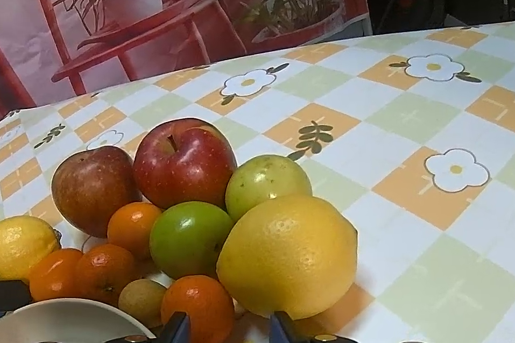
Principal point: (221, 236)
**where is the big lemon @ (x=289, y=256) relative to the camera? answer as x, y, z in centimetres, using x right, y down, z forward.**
(2.5, 1.4, 15.8)

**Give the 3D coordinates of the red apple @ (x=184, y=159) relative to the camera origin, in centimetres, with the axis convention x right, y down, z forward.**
(-2.3, -3.6, 23.0)

